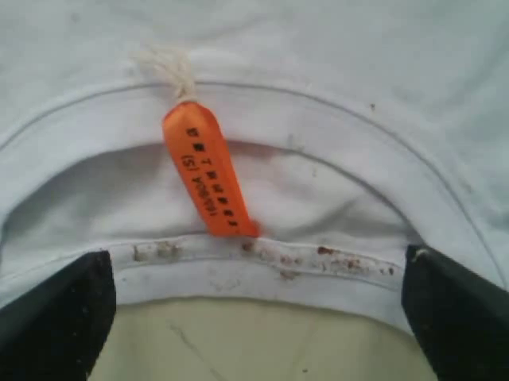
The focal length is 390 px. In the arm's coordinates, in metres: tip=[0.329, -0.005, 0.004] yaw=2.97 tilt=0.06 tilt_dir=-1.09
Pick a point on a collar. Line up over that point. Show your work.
Collar: pixel (262, 274)
Where the gripper would land: (259, 241)
Gap right in the picture: about 0.002 m
Gap up in the picture: about -0.015 m
Picture right, in the arm's axes = (cos(yaw), sin(yaw)) = (cos(2.97), sin(2.97)) = (-0.985, 0.171)
Picture up, in the arm's axes = (-sin(yaw), cos(yaw)) = (-0.171, -0.985)
Move = gap right * picture right + gap up * picture up = 0.002 * (-0.985, 0.171) + (-0.015) * (-0.171, -0.985) = (0.001, 0.015) m
Goal = tip + move = (0.329, -0.005) + (0.001, 0.015) = (0.330, 0.010) m
Distance to move = sqrt(0.001^2 + 0.015^2) = 0.015 m
Lined up before the move (within 0.02 m)? 0.015 < 0.02, so yes
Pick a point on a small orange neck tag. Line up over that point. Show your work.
Small orange neck tag: pixel (203, 170)
Where the gripper would land: (259, 241)
Gap right in the picture: about -0.017 m
Gap up in the picture: about 0.030 m
Picture right, in the arm's axes = (cos(yaw), sin(yaw)) = (cos(2.97), sin(2.97)) = (-0.985, 0.171)
Picture up, in the arm's axes = (-sin(yaw), cos(yaw)) = (-0.171, -0.985)
Move = gap right * picture right + gap up * picture up = -0.017 * (-0.985, 0.171) + 0.030 * (-0.171, -0.985) = (0.012, -0.032) m
Goal = tip + move = (0.329, -0.005) + (0.012, -0.032) = (0.341, -0.037) m
Distance to move = sqrt(0.012^2 + (-0.032)^2) = 0.034 m
Lined up before the move (within 0.02 m)? 0.034 >= 0.02, so no
